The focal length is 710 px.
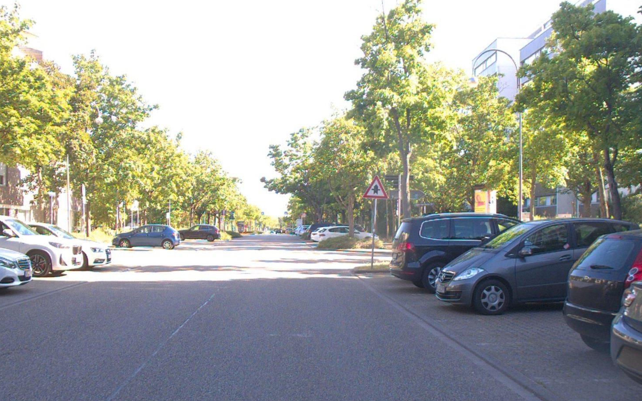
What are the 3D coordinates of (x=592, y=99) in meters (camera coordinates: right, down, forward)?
(7.49, -2.67, 20.03)

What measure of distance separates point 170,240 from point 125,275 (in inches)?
790

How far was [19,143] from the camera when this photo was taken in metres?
25.2

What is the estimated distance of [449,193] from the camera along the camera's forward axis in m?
51.6

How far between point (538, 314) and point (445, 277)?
1739mm

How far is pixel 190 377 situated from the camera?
7054 millimetres

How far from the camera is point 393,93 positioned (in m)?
24.5

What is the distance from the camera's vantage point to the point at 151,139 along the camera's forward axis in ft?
140

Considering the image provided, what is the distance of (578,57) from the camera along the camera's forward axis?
1928cm

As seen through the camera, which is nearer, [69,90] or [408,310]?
[408,310]

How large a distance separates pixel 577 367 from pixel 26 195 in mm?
39871

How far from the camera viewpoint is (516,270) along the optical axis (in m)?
12.4

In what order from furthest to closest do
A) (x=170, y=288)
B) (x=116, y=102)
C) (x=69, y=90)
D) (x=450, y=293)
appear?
(x=116, y=102), (x=69, y=90), (x=170, y=288), (x=450, y=293)

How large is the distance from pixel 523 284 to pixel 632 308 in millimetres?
6675

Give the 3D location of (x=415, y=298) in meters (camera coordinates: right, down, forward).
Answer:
(2.01, 1.99, 15.20)

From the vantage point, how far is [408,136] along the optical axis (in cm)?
2560

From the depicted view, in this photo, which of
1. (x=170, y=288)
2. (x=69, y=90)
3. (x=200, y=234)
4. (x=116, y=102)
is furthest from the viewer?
(x=200, y=234)

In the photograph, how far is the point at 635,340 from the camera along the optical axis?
17.9ft

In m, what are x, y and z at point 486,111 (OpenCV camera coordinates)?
(11.37, -5.80, 49.39)

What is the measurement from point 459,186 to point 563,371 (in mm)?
44811

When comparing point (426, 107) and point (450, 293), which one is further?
point (426, 107)

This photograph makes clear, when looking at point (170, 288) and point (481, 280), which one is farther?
point (170, 288)

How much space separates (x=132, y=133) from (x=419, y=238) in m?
34.2
